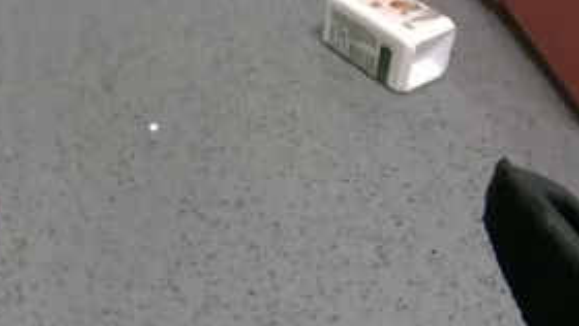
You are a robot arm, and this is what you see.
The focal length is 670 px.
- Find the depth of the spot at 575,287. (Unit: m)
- About 0.100m
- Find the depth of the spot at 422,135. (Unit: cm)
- About 42.0cm
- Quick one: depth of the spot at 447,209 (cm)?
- About 37.3cm
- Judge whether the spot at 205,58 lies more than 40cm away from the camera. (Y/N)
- Y
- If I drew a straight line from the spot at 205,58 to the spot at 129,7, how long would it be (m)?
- About 0.098m
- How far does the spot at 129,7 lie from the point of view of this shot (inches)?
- About 20.6in
